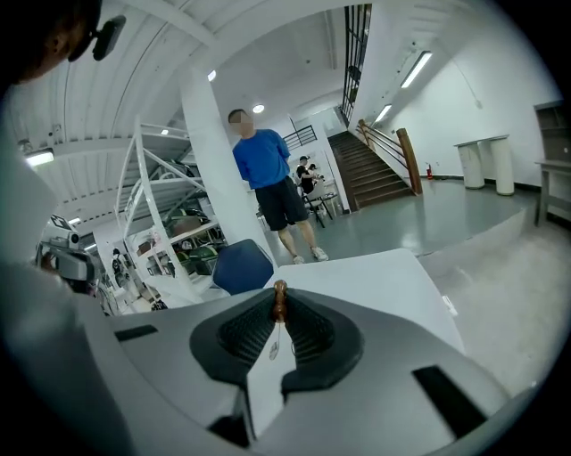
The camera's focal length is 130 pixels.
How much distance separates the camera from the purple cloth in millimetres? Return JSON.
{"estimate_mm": null}
Work out how far the blue shirt is from the camera's viewpoint. Answer in millimetres. Return JSON.
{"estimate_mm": 1089}
